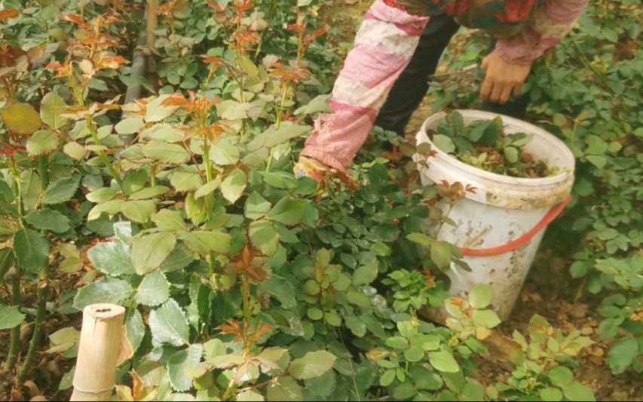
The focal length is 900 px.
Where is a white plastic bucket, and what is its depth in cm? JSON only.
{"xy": [497, 211], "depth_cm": 173.8}
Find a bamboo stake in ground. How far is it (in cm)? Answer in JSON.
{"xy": [98, 352], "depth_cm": 109.3}
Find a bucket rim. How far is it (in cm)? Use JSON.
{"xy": [493, 175], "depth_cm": 170.1}
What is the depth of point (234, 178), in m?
1.227
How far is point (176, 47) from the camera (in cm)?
184.2
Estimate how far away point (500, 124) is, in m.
1.858
